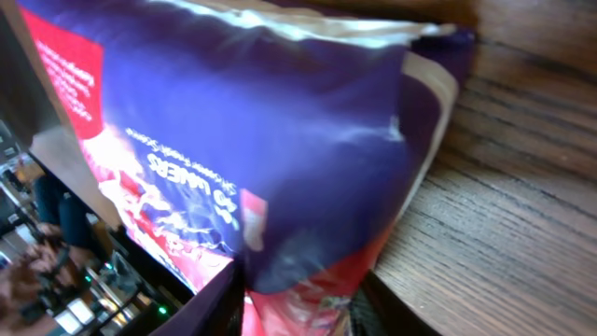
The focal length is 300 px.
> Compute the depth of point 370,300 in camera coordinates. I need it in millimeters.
72 millimeters
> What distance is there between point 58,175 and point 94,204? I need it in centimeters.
14.4 centimeters
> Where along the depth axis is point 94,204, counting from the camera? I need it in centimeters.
47.8 centimeters
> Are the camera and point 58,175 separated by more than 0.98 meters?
No
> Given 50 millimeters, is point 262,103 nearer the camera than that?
No
